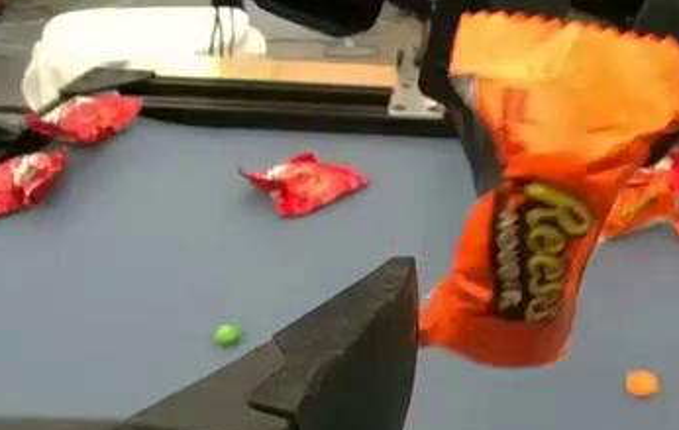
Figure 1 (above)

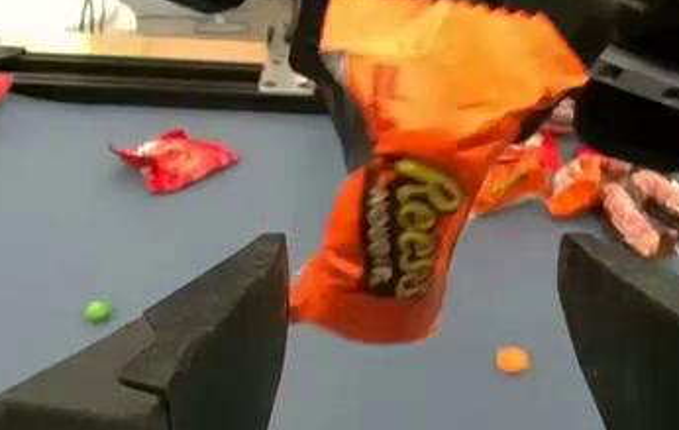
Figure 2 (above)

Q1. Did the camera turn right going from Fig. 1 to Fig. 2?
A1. yes

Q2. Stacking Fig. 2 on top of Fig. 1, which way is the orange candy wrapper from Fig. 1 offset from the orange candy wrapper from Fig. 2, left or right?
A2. right

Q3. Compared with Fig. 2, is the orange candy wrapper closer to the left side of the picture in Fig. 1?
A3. no

